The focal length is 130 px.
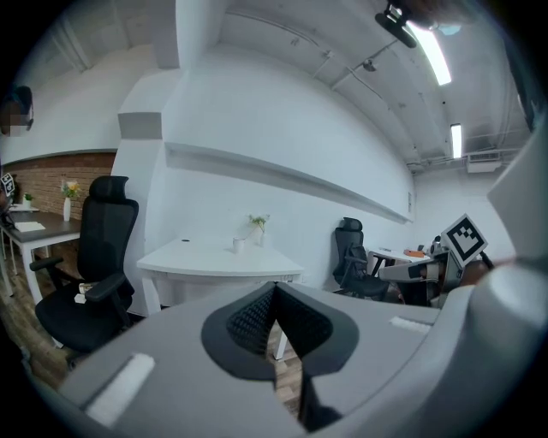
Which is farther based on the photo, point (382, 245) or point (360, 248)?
point (382, 245)

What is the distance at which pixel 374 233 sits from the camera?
6.420 ft

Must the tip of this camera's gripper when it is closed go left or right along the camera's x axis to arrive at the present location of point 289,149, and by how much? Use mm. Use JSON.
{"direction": "right", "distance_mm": 141}

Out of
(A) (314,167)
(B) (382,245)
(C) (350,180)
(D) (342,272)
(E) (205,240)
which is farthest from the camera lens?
(B) (382,245)

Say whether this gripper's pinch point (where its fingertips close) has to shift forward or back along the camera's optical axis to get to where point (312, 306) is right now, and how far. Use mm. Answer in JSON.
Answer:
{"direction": "back", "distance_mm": 43}

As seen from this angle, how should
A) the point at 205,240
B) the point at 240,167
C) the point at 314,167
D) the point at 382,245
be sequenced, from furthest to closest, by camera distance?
the point at 382,245 > the point at 314,167 > the point at 240,167 > the point at 205,240

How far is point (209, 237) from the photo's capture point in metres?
1.033

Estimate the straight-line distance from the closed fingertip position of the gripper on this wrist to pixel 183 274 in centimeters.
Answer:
56.5

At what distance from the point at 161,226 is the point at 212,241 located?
468 mm

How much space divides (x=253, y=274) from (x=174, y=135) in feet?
3.779

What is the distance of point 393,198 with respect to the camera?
202.2 centimetres

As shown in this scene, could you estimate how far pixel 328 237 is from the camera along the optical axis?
1516mm

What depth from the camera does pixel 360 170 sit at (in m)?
1.548

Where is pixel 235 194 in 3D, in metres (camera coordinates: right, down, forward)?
(-0.340, -0.211, 1.115)

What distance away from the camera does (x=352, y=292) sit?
46.01 inches

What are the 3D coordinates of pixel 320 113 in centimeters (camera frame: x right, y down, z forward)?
(58.0, -131.0, 129.7)

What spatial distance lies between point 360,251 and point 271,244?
1.119 m

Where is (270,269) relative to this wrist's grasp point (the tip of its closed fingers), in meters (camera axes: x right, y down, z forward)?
(-0.028, 0.206, 0.520)

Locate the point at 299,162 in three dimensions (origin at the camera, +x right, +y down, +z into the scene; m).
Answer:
(0.241, -0.529, 1.166)

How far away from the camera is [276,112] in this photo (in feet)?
3.516

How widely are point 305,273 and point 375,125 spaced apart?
3.087 metres

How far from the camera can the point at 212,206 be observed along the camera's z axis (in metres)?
1.042

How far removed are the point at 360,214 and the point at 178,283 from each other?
2.436m

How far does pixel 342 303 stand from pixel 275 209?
119.6cm

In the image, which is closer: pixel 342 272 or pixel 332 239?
pixel 342 272

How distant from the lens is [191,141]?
815 millimetres
